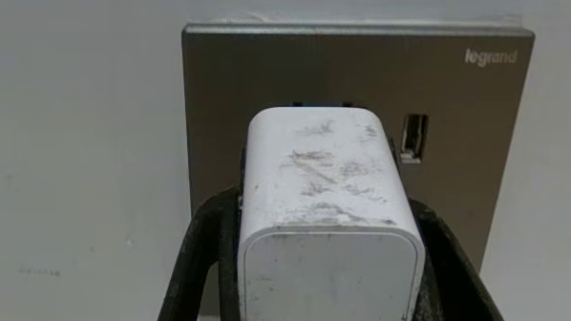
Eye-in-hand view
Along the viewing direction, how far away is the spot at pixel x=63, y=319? 19.9 centimeters
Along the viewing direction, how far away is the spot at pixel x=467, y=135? 17.2 centimeters
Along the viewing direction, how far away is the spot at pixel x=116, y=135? 17.7 centimeters
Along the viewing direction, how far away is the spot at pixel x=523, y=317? 20.4 centimeters
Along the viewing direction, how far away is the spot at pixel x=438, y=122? 17.0 centimeters
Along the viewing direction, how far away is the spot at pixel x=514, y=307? 20.2 centimeters
